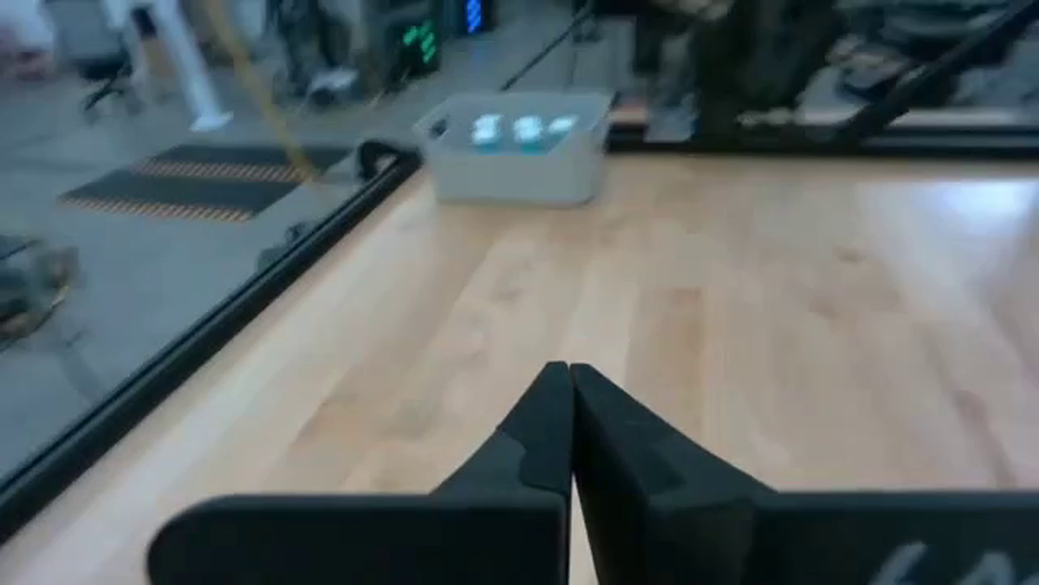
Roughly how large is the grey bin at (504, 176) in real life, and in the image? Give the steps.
Actual size ≈ 18.6 cm
Edges: (422, 149), (603, 149)
Apparent size = 603 − 422 = 181 px
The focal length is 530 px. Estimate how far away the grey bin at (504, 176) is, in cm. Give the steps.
Distance = focal length × actual size / apparent size = 530 × 18.6 / 181 = 54.5 cm
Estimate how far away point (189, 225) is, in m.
2.607
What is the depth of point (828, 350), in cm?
34.3
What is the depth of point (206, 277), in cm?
218.8
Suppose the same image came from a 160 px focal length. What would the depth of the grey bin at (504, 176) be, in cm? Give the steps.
Distance = focal length × actual size / apparent size = 160 × 18.6 / 181 = 16.4 cm
